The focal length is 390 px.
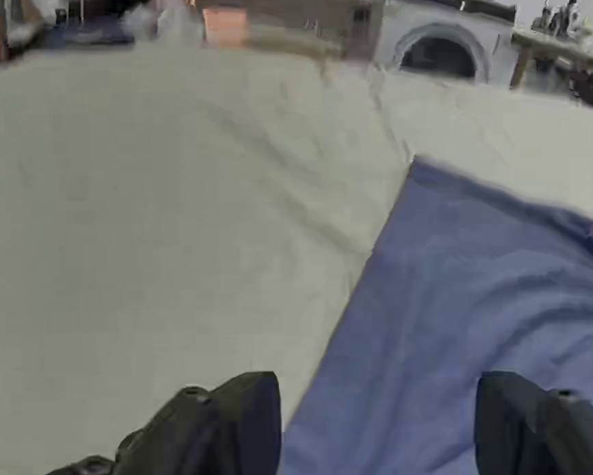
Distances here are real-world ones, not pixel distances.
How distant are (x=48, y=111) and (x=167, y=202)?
36.4cm

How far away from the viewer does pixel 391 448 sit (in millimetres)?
223

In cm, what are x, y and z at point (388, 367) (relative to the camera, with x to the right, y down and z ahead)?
(6.4, 9.6, 27.2)

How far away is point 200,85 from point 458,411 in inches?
26.98

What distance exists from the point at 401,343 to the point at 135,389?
198 mm

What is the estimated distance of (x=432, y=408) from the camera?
0.245 metres

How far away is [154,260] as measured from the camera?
1.110 feet

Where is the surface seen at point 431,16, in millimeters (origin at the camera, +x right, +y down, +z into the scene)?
(530, -916, 1368)

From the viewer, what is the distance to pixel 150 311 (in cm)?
29.8

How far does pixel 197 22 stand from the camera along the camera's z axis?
1552 mm

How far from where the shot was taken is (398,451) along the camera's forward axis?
222 millimetres

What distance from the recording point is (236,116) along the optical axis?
1.953 feet

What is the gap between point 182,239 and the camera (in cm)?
36.2

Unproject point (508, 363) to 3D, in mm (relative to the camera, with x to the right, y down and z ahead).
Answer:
(164, 105, 269)

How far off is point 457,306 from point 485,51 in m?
1.562

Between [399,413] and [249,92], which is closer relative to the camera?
[399,413]

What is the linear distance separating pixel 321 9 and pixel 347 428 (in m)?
1.696

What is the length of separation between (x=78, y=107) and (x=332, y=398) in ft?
1.972

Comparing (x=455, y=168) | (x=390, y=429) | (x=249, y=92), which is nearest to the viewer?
(x=390, y=429)

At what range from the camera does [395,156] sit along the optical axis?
1.757ft

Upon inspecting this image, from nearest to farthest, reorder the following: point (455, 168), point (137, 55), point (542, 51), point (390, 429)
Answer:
point (390, 429) → point (455, 168) → point (137, 55) → point (542, 51)

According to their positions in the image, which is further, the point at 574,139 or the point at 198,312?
the point at 574,139

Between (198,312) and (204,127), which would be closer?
(198,312)
